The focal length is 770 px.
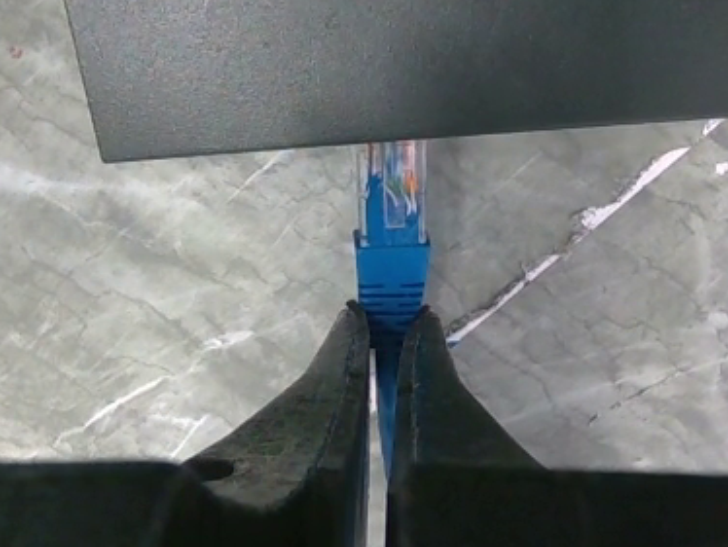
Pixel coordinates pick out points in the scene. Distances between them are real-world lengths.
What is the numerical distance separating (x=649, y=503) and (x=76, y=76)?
137 millimetres

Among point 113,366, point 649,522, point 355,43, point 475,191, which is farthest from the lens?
point 113,366

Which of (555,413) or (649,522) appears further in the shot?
(555,413)

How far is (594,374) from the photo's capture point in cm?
15.7

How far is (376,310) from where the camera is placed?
0.456 ft

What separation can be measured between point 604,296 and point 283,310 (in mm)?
65

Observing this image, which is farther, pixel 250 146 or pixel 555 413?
pixel 555 413

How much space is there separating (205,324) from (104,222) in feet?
0.094

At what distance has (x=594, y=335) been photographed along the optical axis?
0.154 metres

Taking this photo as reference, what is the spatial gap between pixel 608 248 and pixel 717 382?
0.127 feet

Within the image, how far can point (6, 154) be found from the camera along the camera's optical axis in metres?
0.152

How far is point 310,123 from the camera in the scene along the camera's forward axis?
4.68 inches

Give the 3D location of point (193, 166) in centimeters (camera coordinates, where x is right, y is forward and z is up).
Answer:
(-3.2, 14.8, 2.1)

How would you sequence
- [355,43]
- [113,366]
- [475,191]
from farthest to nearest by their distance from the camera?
[113,366]
[475,191]
[355,43]

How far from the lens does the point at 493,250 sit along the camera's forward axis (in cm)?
14.9

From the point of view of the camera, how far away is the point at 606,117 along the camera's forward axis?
113 millimetres

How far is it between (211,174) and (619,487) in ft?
0.411

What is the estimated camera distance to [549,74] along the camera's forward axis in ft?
0.363

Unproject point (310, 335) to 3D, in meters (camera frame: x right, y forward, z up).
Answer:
(-0.011, 0.161, -0.013)

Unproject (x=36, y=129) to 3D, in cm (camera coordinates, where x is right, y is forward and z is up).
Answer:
(-6.2, 14.9, 2.8)

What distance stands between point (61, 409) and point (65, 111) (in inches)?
2.65

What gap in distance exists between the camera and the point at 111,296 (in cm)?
16.2
